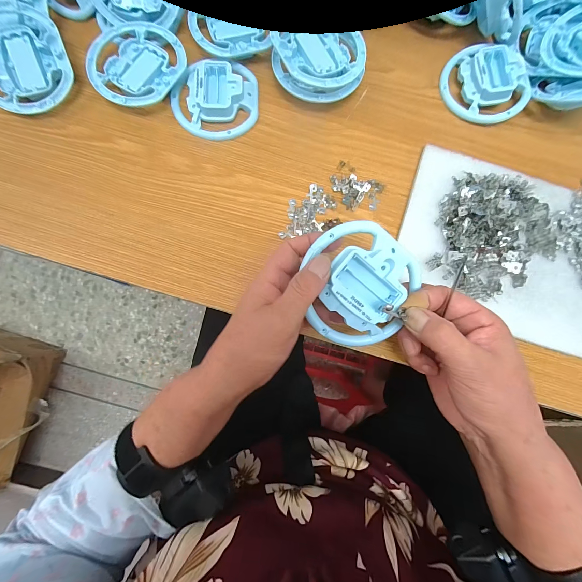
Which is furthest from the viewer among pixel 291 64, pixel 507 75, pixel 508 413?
pixel 507 75

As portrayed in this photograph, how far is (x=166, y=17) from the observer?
31.0cm

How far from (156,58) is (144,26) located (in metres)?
0.041

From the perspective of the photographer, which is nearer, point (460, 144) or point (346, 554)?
point (346, 554)

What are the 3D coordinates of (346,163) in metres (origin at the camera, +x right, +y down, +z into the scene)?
(0.063, -0.147, 0.309)

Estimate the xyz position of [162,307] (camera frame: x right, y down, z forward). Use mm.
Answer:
(-500, 63, 1049)

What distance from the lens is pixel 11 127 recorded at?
0.298 m

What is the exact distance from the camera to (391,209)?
0.307m

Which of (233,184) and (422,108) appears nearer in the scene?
(233,184)

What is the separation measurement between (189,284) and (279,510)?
0.222 m

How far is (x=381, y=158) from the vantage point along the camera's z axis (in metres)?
0.318

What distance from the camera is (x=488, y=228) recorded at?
0.280m

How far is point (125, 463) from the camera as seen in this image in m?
0.220

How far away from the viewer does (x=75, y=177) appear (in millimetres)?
299

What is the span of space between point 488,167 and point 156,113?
389 mm

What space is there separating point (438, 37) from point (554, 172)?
0.230 m

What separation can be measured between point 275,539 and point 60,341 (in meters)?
1.256

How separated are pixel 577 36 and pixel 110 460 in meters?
0.662

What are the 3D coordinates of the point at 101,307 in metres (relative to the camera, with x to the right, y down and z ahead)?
(-0.748, 0.067, 1.061)

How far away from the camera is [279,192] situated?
30.3cm

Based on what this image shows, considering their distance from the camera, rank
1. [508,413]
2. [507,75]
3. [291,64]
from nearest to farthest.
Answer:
[508,413], [291,64], [507,75]

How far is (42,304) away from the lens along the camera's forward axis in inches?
42.25

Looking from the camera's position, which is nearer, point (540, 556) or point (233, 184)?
point (540, 556)
